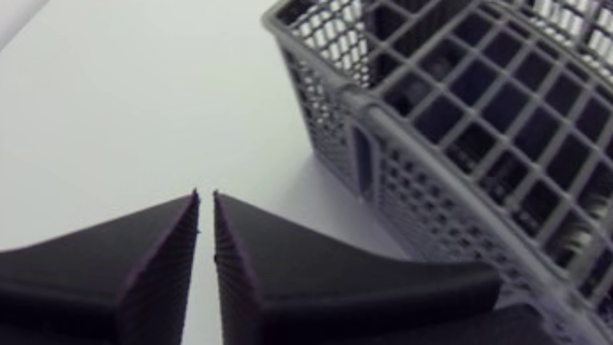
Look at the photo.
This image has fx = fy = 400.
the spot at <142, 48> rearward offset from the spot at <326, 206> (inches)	3.6
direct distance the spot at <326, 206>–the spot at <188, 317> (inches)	4.2
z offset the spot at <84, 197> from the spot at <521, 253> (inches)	6.4
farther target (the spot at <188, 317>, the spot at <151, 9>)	spot at <151, 9>
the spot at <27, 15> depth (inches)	16.3
